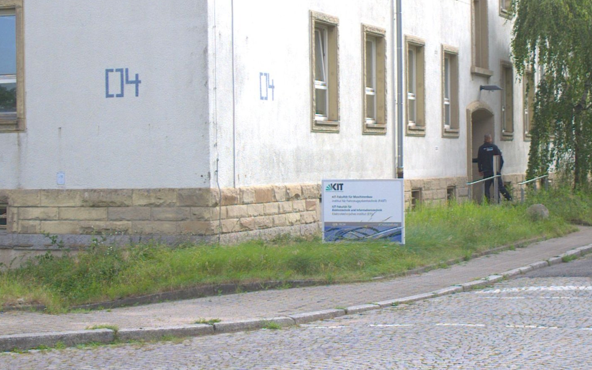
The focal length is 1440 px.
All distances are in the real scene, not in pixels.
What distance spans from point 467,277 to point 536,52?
2264 cm

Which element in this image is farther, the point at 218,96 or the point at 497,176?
the point at 497,176

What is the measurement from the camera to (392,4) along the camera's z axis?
3083cm

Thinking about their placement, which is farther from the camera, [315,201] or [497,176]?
[497,176]

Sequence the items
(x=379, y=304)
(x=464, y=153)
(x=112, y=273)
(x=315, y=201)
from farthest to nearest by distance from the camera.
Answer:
(x=464, y=153), (x=315, y=201), (x=112, y=273), (x=379, y=304)

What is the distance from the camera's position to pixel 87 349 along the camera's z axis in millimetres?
13271

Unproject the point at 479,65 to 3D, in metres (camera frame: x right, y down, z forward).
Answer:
(4.73, -3.07, 37.40)

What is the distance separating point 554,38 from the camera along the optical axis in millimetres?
41643

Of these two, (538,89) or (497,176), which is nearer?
(497,176)

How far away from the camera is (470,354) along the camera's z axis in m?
11.7

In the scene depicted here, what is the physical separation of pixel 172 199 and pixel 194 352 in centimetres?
1063

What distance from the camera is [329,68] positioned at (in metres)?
28.4

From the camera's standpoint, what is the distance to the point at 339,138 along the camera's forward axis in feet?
91.3

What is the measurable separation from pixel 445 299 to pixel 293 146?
8.74 m

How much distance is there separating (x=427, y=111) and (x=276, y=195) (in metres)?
9.75

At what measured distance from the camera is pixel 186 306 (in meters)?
17.0

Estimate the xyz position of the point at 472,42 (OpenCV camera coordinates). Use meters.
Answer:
(4.49, -3.60, 36.78)

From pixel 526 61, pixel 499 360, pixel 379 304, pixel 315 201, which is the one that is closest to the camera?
pixel 499 360

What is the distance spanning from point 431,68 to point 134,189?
1209cm

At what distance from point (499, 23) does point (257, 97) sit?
1659 cm

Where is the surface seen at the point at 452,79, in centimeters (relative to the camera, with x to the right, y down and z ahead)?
(378, -255, 3505)

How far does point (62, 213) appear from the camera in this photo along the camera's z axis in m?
24.1

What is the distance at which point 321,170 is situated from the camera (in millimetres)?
26924
